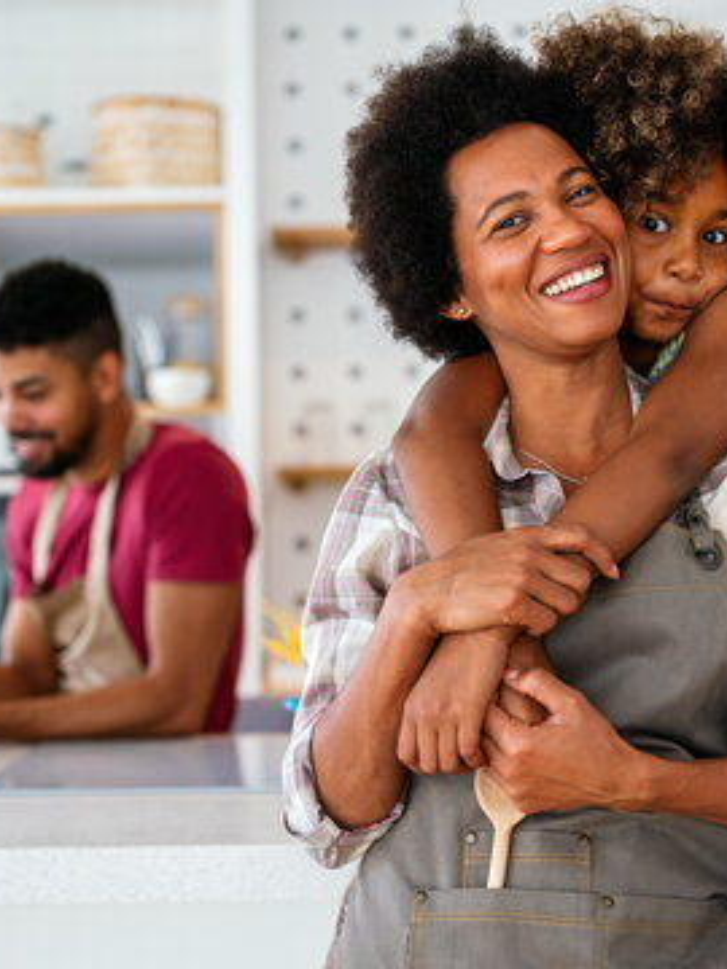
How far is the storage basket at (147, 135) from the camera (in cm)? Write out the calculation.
Edges: (90, 141), (221, 141)
True span across the line of sight ≈ 31.0 cm
Span in pixels = 221 - 90 = 131 px
Focal length ≈ 1640 px
Depth = focal length · true span / span in pixels = 1640 · 31.0 / 131 = 388.1 cm
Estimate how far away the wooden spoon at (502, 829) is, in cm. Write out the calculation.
Edges: (487, 769), (502, 887)
True span across the line of sight ≈ 8.2 cm
Span in pixels = √((502 - 487)² + (887 - 769)²) = 119 px
Depth = focal length · true span / span in pixels = 1640 · 8.2 / 119 = 113.0 cm
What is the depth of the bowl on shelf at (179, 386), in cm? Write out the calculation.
Edges: (145, 385), (213, 385)
True span across the line of sight ≈ 15.8 cm
Span in pixels = 213 - 145 = 68 px
Depth = focal length · true span / span in pixels = 1640 · 15.8 / 68 = 381.1 cm
